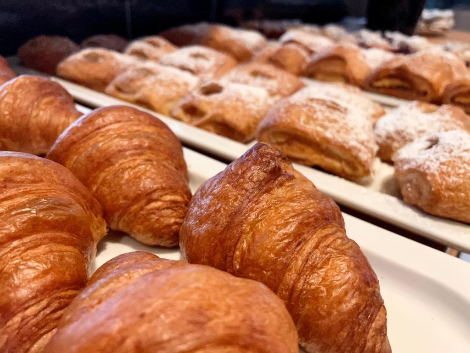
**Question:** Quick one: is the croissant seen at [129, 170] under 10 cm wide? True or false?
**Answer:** True.

